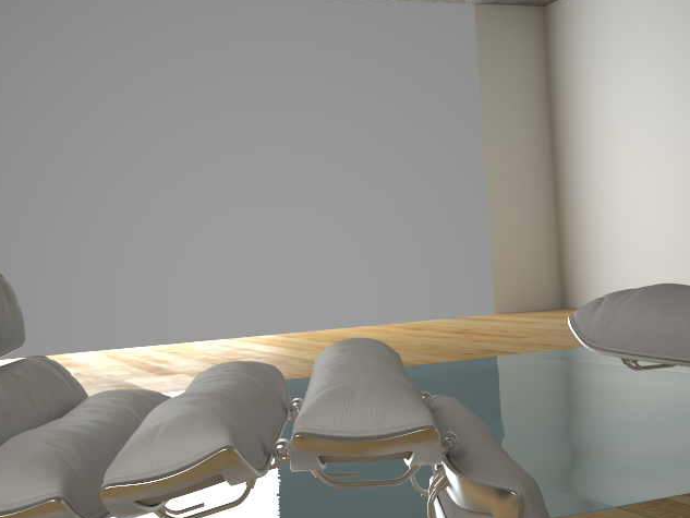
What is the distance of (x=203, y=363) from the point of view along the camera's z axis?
5.09 m

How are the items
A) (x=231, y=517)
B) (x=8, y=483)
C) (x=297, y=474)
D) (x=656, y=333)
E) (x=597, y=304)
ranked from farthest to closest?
1. (x=297, y=474)
2. (x=231, y=517)
3. (x=597, y=304)
4. (x=656, y=333)
5. (x=8, y=483)

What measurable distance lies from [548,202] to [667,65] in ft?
5.06

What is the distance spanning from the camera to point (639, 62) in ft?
23.1

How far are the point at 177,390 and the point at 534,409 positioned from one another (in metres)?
1.61

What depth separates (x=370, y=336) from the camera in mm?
6255

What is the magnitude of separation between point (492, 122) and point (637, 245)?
148 cm

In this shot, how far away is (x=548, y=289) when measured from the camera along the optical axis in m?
7.94

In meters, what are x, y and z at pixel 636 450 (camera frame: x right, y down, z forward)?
(0.69, 0.46, 2.35)

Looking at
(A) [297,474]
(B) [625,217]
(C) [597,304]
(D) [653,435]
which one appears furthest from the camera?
(B) [625,217]

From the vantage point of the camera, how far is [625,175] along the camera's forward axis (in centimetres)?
725

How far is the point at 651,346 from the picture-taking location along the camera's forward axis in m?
1.21

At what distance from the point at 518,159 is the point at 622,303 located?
6.70m

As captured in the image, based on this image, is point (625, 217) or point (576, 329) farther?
point (625, 217)

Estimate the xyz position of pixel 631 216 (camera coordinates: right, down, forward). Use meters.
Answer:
(2.08, -0.31, 7.22)

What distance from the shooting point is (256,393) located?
1.08 metres

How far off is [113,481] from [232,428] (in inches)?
4.4

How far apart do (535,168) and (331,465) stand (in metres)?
5.90

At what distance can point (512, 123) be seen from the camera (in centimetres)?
784

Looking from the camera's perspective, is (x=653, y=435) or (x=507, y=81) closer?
(x=653, y=435)

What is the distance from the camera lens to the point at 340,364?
0.94 meters

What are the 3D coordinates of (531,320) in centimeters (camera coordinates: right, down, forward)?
(129, 43, 684)

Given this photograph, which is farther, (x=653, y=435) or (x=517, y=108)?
(x=517, y=108)
